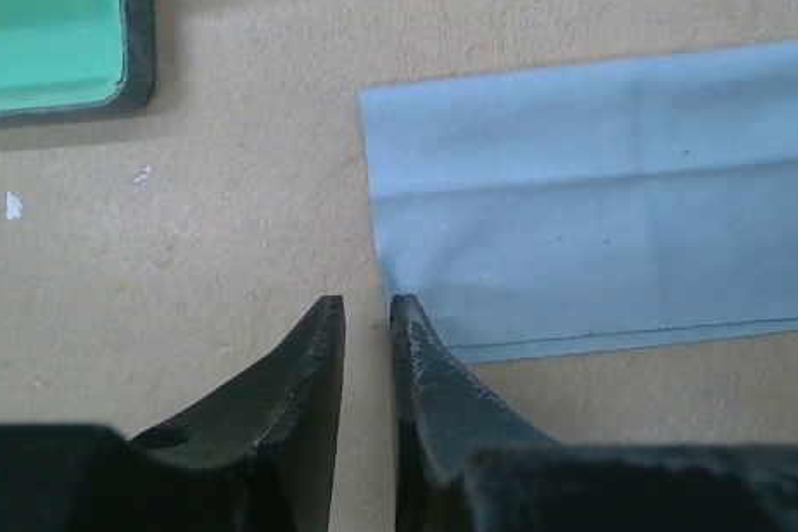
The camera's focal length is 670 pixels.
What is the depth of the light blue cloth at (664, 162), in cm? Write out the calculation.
Real size ≈ 6.8 cm
Edge pixels: (653, 58), (684, 341)
Size in the image = sqrt((684 - 653)^2 + (341 - 58)^2) = 285 px
Depth = focal length * real size / size in the image = 670 * 6.8 / 285 = 16.0 cm
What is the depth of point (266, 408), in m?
0.084
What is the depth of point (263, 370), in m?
0.099
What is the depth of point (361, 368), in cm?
16.7
